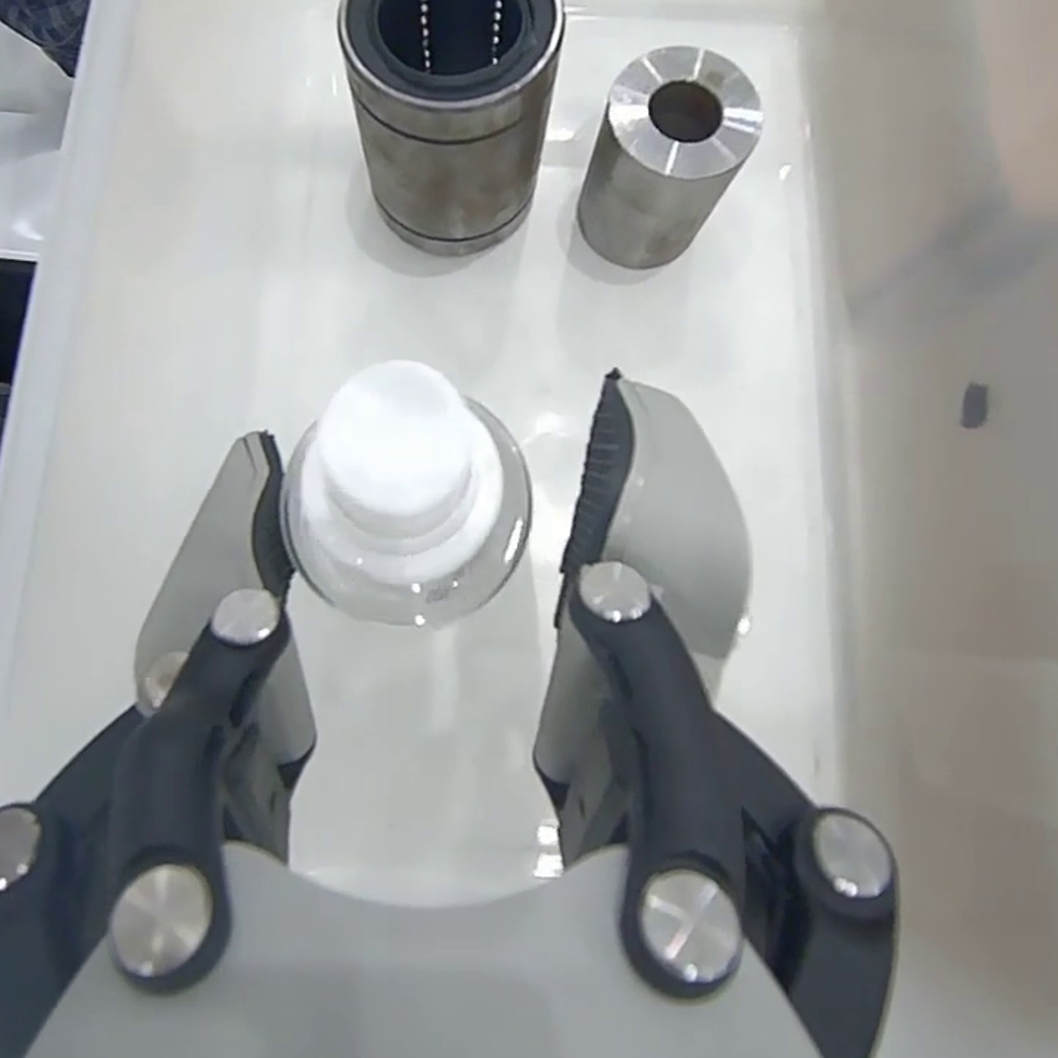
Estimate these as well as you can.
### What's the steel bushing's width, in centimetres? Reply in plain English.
The steel bushing measures 3.6 centimeters across.

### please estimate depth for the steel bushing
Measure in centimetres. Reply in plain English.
In camera coordinates, the steel bushing has a depth of 16.9 centimeters.

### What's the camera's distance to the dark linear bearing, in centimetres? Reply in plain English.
The dark linear bearing is at a depth of 15.2 centimeters.

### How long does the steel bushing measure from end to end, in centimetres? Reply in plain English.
The real-world length of the steel bushing comes to approximately 6.1 centimeters.

